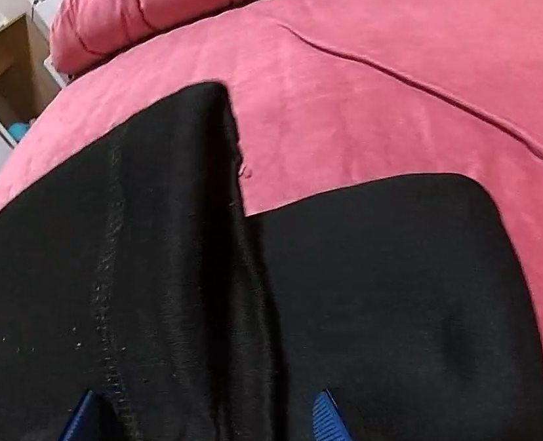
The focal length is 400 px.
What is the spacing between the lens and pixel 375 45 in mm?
325

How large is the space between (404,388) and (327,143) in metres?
0.169

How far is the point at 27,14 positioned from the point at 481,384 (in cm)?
241.9

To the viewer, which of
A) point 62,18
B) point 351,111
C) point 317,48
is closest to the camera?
point 351,111

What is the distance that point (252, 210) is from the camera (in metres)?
0.229

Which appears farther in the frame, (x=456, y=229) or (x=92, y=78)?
(x=92, y=78)

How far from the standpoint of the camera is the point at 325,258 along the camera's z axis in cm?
14.2

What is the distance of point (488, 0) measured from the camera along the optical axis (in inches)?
13.83

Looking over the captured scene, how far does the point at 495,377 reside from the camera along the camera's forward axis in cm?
10.3

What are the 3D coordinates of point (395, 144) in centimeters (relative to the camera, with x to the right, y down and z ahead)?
(7.3, -4.6, 22.7)

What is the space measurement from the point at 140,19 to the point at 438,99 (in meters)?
0.587

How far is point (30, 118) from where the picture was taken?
210.0 cm

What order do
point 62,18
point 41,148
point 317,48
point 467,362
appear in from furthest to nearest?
point 62,18, point 41,148, point 317,48, point 467,362

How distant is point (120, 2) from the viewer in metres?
0.606

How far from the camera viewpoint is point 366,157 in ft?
0.745

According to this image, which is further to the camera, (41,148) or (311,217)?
(41,148)

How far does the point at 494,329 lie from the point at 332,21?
1.260 ft

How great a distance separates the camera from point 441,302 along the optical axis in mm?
121

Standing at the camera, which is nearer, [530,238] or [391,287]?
[391,287]

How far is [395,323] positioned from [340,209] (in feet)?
0.164

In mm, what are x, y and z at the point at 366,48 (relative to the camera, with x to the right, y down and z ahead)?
(87, -151, 324)

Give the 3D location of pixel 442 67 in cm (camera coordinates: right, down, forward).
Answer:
(13.1, -11.8, 27.0)

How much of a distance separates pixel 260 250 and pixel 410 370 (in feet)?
0.226
